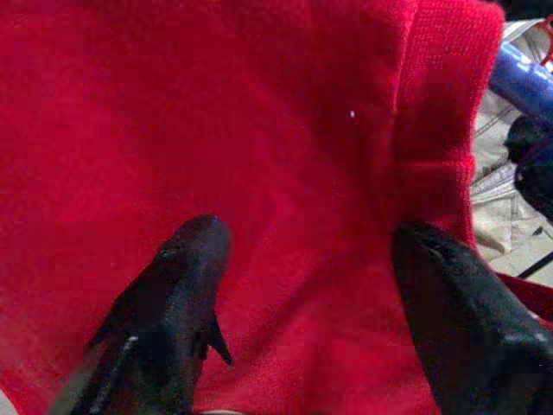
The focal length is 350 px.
[INFO] distant one of pixel (290,126), pixel (456,120): pixel (290,126)
[INFO] pixel (472,25) distance to camera (cm): 7.4
[INFO] depth reading for pixel (429,240) (cm): 8.1
